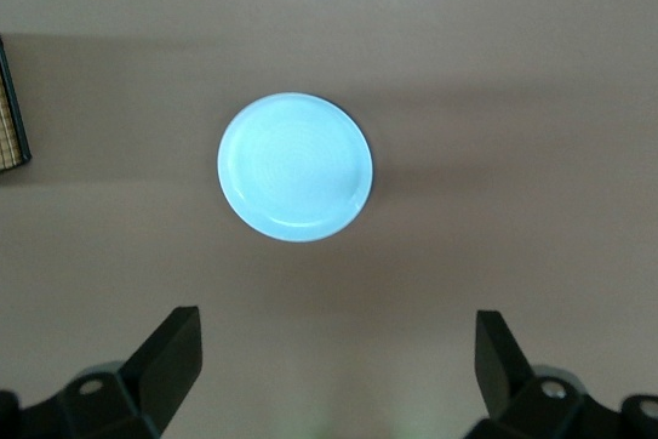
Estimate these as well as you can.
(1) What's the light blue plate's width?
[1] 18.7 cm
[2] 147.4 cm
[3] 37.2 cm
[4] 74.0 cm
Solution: [1]
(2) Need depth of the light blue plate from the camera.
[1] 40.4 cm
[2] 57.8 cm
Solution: [2]
